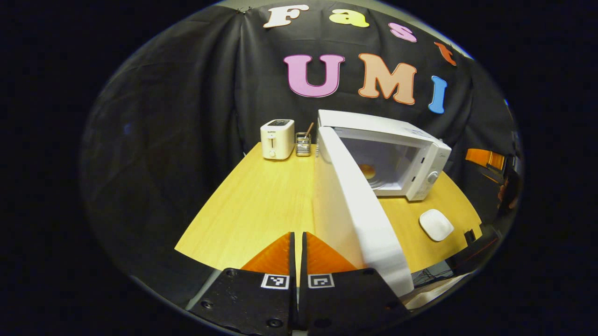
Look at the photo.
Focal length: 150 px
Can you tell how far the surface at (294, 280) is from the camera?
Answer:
I'd say 2.6 inches.
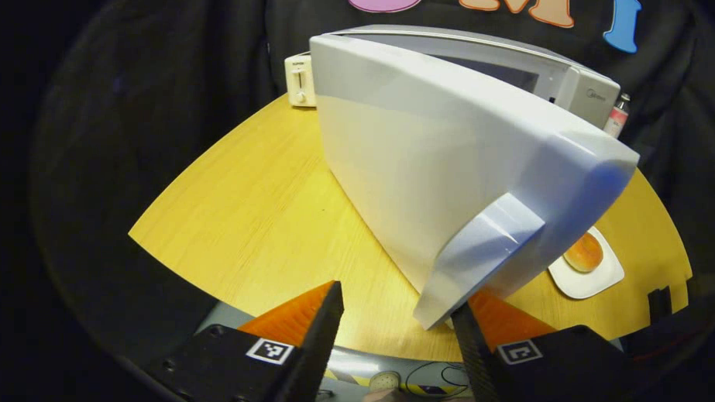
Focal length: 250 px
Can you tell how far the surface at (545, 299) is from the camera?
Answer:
I'd say 8.4 inches.
